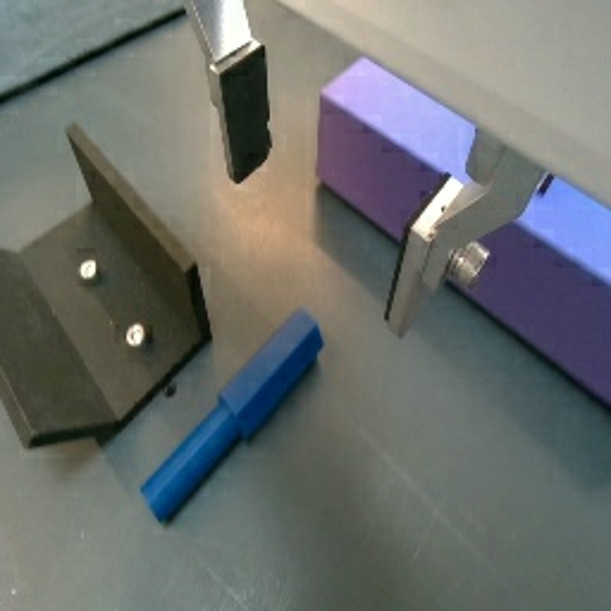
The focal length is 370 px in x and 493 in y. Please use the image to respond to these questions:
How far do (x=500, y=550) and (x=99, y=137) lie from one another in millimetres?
335

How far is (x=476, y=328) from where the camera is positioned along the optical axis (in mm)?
218

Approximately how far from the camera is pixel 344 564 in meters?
0.160

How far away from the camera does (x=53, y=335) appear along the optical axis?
0.194 m

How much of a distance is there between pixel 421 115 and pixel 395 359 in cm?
11.1

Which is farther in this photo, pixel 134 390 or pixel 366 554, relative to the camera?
pixel 134 390

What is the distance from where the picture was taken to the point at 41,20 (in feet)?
1.062

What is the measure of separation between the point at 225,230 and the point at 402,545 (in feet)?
0.572

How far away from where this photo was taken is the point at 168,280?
0.194 metres

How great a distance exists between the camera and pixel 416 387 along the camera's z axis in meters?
0.200

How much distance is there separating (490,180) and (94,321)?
0.656 ft

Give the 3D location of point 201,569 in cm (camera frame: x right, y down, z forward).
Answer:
(-4.1, 8.4, 15.8)

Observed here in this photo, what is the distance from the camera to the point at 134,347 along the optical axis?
0.638 feet

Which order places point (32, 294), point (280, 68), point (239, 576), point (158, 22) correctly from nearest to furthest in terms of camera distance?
point (239, 576) → point (32, 294) → point (280, 68) → point (158, 22)

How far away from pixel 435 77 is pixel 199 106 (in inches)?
11.35

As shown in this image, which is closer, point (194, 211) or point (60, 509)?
point (60, 509)

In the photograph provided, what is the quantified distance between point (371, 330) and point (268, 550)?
104 mm

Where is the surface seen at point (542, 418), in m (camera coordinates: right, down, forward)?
(0.128, 0.045, 0.193)

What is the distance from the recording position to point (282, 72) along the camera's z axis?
13.63 inches

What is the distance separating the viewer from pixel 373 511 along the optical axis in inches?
6.70

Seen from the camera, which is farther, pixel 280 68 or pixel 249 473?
pixel 280 68

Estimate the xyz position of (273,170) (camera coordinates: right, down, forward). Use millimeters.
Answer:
(-19, -76, 281)

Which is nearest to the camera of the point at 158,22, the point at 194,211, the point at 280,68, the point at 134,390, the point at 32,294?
the point at 134,390
